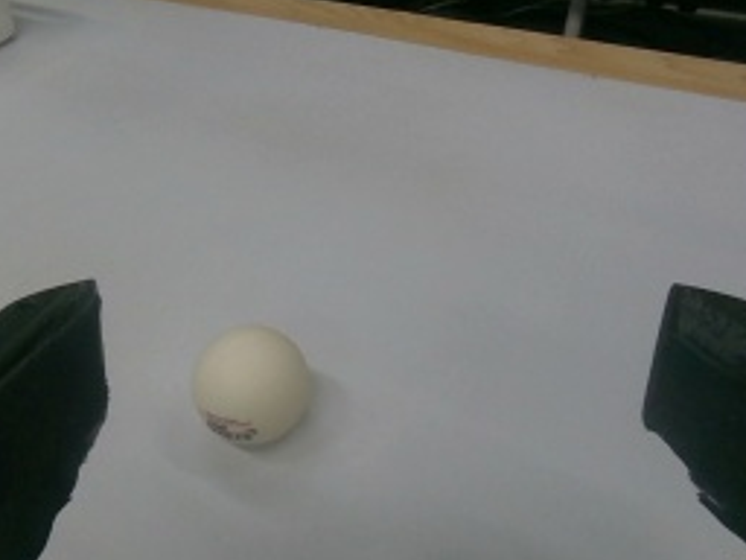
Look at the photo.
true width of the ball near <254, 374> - 3.8 cm
